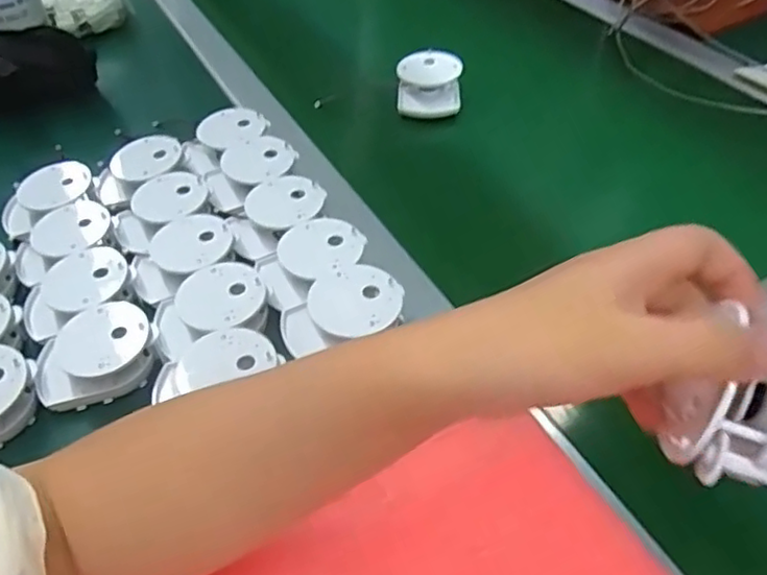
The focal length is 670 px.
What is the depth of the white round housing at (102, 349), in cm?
45.6
